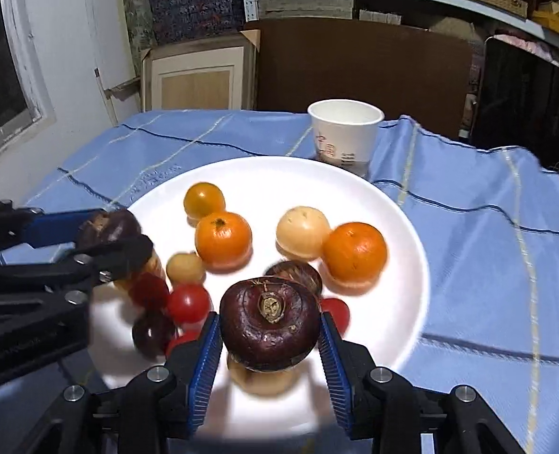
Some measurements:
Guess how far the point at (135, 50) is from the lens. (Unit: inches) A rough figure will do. It's roughly 47in from the lens.
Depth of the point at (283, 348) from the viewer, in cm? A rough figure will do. The depth is 10cm.
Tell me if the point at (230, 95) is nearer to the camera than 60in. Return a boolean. true
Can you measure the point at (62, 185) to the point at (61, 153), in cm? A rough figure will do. It's about 99cm.
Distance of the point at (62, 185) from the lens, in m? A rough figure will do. 0.36m.
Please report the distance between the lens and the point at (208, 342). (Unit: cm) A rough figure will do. Looks like 9cm.
